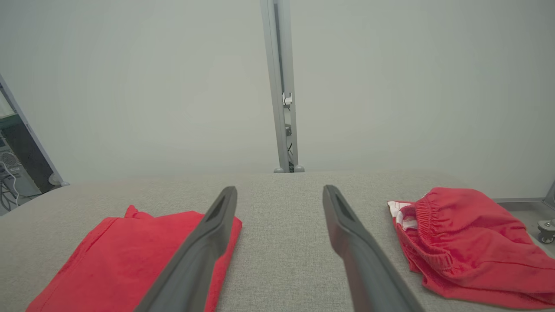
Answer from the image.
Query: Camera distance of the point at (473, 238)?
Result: Looks like 0.230 m.
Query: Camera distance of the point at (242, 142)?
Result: Looks like 0.776 m.
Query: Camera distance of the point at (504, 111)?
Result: Looks like 0.628 m.
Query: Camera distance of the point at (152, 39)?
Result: Looks like 0.641 m.
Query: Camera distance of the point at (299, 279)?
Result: Looks like 0.246 m.
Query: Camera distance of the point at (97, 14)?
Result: Looks like 0.613 m.
